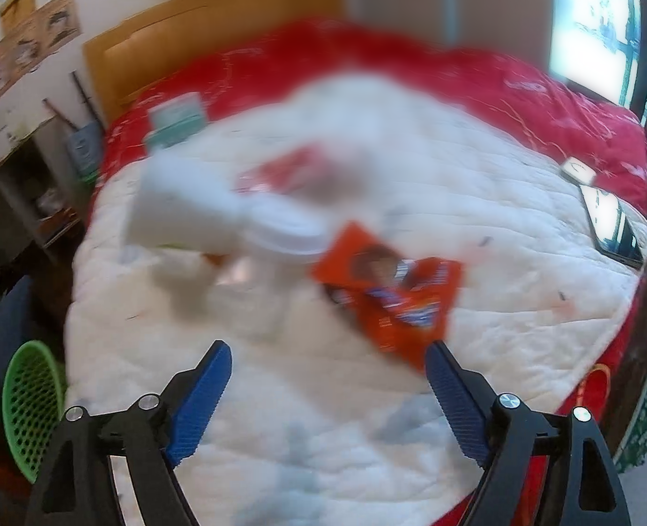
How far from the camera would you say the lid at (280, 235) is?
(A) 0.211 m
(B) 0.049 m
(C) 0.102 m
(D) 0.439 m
(A)
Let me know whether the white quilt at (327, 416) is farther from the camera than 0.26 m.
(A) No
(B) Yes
(A)
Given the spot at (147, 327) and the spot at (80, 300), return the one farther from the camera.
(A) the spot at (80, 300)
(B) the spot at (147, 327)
(A)
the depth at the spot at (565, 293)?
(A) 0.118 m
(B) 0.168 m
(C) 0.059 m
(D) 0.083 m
(B)
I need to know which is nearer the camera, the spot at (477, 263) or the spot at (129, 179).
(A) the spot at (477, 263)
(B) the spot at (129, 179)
(A)
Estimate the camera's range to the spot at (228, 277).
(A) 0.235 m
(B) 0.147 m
(A)
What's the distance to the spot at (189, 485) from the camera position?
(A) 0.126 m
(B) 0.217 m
(A)
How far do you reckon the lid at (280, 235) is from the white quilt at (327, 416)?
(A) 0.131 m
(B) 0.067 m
(A)
